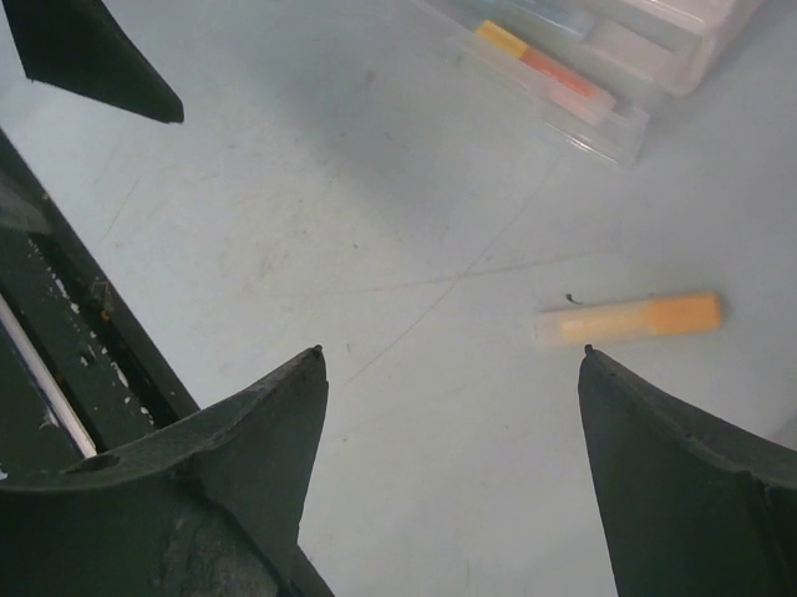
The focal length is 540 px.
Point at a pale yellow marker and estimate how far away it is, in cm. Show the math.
Pixel: (685, 314)
Edge pixels: (534, 329), (721, 310)
Apparent size = sqrt((721 - 534)^2 + (329 - 310)^2) = 188 px
Actual size ≈ 11.6 cm
Depth = focal length * actual size / apparent size = 540 * 11.6 / 188 = 33.3 cm
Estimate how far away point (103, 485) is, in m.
0.060
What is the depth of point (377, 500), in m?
0.361
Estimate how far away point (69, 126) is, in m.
0.476
